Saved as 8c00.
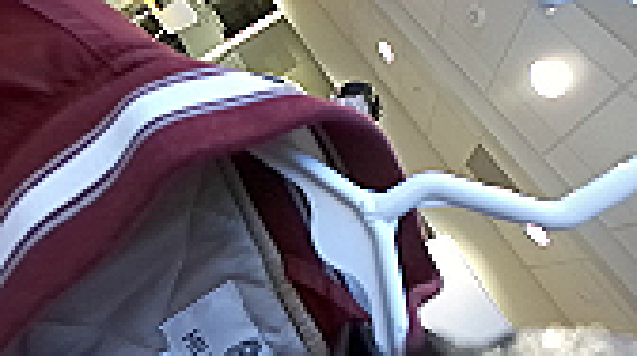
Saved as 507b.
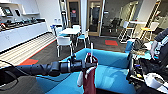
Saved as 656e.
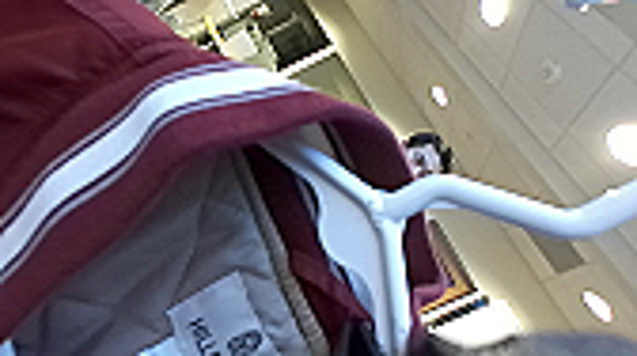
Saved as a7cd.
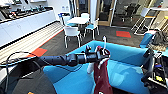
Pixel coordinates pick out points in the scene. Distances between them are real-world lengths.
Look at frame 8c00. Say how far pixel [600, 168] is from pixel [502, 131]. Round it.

2 feet

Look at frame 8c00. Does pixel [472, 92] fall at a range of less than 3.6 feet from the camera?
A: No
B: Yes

A

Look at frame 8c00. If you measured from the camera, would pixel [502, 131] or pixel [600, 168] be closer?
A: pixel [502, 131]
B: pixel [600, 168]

B

